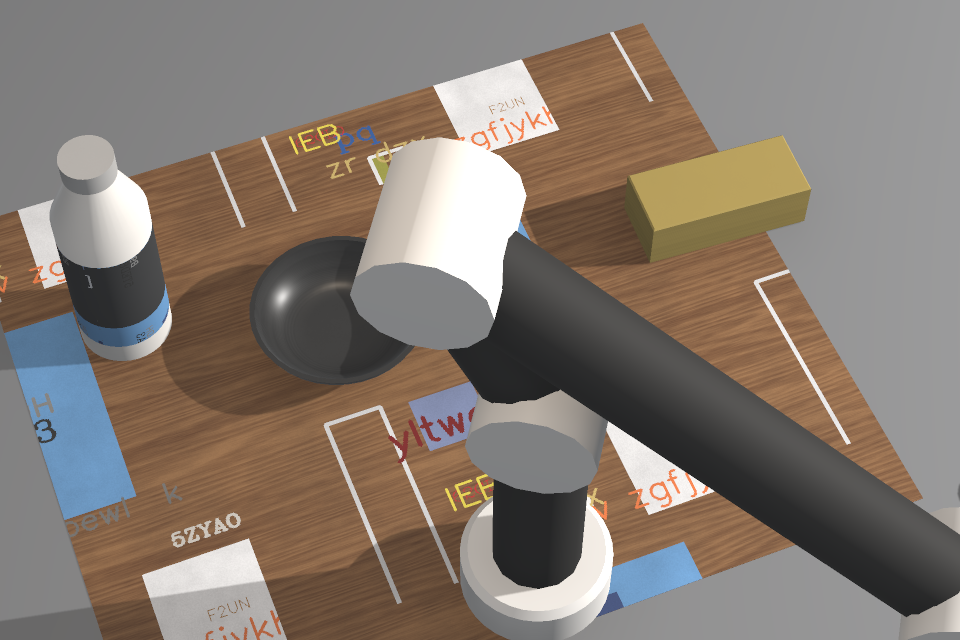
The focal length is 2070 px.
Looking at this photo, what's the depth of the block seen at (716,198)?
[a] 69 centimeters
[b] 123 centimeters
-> b
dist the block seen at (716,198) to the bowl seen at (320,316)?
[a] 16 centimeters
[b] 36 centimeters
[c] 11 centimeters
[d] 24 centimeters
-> d
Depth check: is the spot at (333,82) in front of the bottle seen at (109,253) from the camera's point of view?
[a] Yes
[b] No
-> b
